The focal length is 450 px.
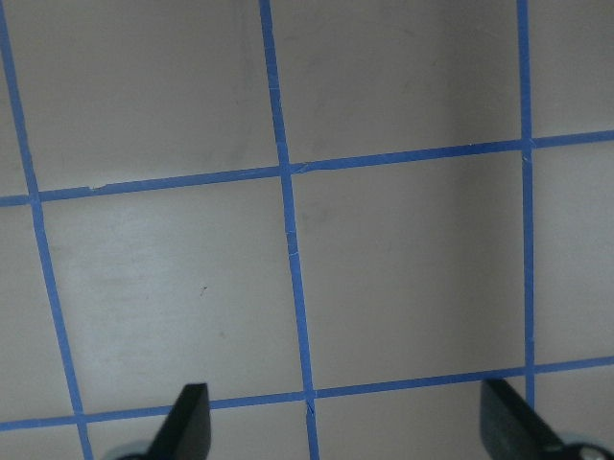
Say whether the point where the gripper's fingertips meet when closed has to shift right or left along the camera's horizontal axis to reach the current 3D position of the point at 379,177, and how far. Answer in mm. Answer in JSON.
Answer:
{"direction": "right", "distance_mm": 58}

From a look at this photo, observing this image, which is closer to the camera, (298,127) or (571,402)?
(298,127)

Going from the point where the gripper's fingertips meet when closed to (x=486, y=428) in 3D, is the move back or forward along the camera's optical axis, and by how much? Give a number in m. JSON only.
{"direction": "back", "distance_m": 0.019}

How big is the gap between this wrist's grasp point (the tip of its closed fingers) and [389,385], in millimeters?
345

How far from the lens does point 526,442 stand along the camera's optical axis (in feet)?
0.372

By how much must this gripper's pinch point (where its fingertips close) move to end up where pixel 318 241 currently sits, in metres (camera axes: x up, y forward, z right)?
(0.046, 0.290, -0.003)

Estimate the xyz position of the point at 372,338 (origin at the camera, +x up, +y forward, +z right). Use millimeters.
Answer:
(-114, 469, 67)

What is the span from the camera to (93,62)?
416 mm

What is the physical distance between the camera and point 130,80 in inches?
16.53

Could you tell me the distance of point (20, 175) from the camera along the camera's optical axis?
1.417ft

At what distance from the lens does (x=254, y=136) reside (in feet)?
1.415

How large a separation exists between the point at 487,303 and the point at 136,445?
406 mm

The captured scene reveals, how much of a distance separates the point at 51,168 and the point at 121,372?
0.720ft

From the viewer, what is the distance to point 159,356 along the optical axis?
0.467 metres

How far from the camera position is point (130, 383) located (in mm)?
471

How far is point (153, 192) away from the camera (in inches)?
17.24

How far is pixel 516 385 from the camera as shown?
1.582 feet

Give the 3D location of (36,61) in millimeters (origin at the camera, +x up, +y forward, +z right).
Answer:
(158, 415, -254)

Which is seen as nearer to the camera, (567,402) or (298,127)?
(298,127)

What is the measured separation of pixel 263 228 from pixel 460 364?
25.5 cm

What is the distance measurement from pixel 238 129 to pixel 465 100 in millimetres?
221

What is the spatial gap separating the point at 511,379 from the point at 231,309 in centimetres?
30.9

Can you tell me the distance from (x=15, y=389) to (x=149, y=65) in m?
0.365

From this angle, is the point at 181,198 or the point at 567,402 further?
the point at 567,402

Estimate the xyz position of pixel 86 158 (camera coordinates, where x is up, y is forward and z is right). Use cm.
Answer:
(6.9, 43.1, -21.5)
